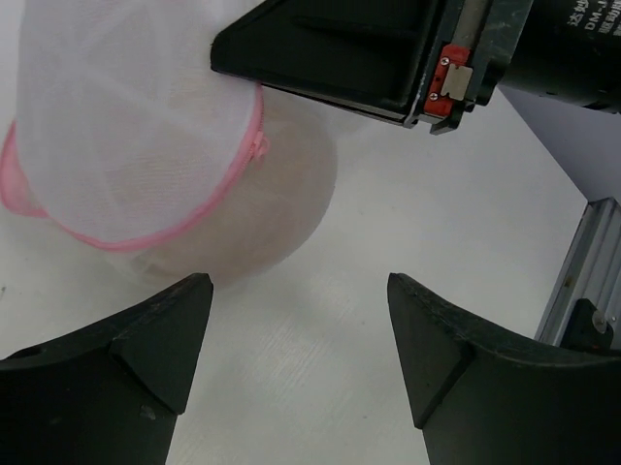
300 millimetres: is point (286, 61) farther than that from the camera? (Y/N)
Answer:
N
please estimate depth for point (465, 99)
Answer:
114 millimetres
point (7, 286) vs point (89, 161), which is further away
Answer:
point (7, 286)
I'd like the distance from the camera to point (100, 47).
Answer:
159 millimetres
